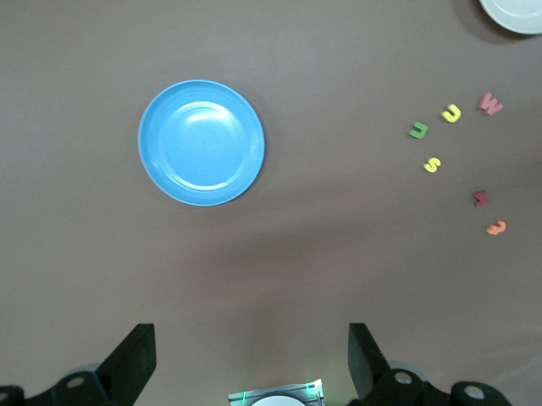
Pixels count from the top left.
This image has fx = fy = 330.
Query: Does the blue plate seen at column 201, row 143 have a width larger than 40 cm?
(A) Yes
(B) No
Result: (B)
